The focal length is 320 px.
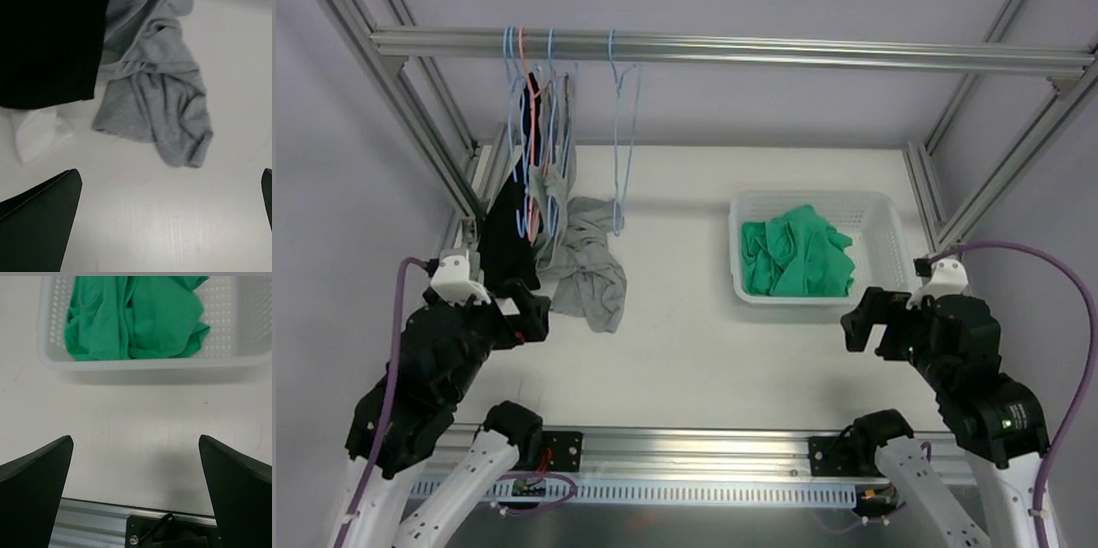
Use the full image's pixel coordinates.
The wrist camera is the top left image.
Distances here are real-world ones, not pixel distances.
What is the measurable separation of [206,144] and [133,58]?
148mm

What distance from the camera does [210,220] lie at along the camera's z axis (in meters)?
0.408

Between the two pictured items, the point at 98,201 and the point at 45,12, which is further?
the point at 98,201

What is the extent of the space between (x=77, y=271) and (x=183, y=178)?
174 millimetres

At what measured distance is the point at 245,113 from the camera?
1.525 feet

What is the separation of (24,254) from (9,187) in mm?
315

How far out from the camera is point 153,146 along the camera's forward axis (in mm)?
429

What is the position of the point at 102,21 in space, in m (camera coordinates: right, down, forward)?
(-0.028, -0.095, 0.267)

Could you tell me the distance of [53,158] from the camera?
0.408m

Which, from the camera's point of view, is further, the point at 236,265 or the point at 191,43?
the point at 191,43

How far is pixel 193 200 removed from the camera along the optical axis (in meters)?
0.413

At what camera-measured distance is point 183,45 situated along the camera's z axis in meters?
0.430

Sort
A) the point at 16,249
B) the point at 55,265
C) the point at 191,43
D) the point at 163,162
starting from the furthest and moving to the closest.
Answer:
the point at 191,43, the point at 163,162, the point at 55,265, the point at 16,249

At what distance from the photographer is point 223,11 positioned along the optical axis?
1.713 ft

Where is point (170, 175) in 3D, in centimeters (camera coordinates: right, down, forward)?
(4.7, 5.3, 42.0)

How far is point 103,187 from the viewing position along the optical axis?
405 mm

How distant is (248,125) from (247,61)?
0.113m
